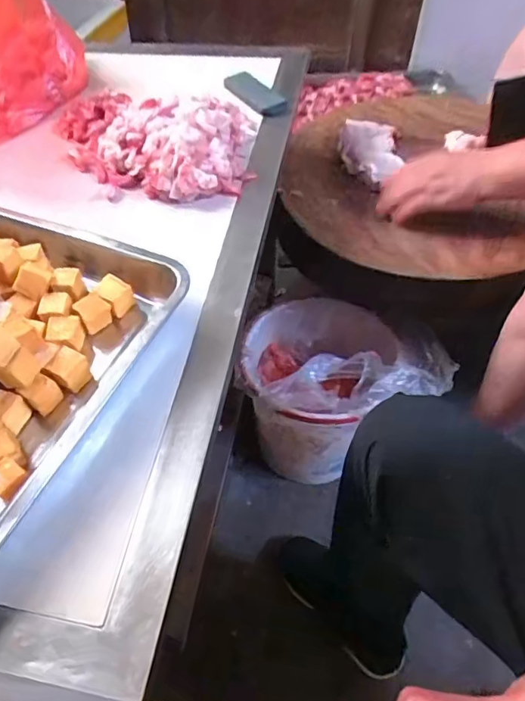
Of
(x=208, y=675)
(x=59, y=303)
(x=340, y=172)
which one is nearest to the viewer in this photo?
(x=59, y=303)

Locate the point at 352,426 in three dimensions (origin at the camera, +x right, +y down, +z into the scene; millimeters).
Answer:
(128, 113, 732)

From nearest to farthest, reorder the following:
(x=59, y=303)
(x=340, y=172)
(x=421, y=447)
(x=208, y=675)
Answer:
(x=59, y=303)
(x=421, y=447)
(x=208, y=675)
(x=340, y=172)

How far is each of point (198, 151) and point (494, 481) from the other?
1.488 ft

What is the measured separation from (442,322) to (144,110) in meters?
0.484

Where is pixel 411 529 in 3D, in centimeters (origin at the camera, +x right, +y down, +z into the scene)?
(14.8, 18.0, 49.6)

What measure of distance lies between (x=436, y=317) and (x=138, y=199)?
0.443 m

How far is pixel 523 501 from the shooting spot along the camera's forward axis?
1.555ft

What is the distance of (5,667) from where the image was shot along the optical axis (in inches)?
10.90

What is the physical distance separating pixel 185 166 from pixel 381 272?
300 mm

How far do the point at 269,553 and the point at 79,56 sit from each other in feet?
2.542

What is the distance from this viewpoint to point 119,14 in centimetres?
117.8

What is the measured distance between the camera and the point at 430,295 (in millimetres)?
732

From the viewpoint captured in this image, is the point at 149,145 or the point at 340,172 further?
the point at 340,172

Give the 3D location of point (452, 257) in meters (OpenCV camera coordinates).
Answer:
(0.250, -0.117, 0.722)

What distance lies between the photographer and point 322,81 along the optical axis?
3.841 feet

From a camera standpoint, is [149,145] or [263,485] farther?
[263,485]

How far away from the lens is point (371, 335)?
2.900 ft

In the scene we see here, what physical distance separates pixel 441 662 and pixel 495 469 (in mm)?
409

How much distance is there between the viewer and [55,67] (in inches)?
28.49

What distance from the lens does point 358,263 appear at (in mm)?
717

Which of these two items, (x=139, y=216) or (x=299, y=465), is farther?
(x=299, y=465)

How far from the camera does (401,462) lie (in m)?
0.498
